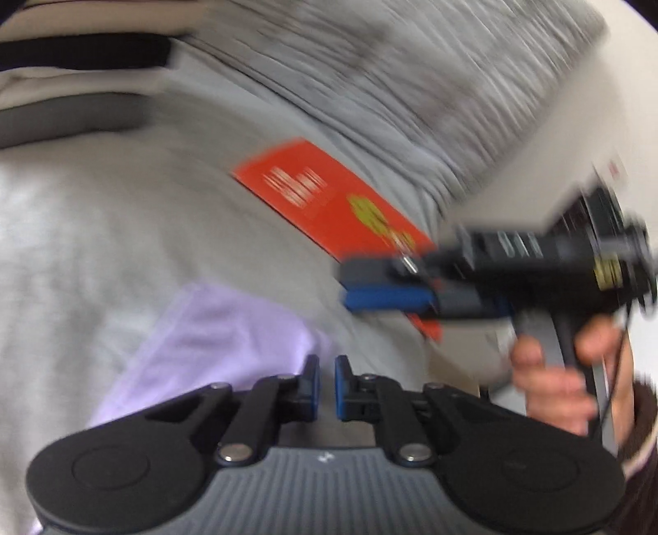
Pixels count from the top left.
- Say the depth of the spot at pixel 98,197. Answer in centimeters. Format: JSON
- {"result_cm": 14.6}
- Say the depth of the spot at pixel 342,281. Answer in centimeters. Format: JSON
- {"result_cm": 16.1}
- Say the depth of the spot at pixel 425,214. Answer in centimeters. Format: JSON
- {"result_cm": 41.5}
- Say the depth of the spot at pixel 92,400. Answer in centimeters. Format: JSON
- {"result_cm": 9.2}
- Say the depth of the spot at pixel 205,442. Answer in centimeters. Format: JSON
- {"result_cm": 6.6}
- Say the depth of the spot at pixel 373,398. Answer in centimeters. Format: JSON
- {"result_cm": 10.0}
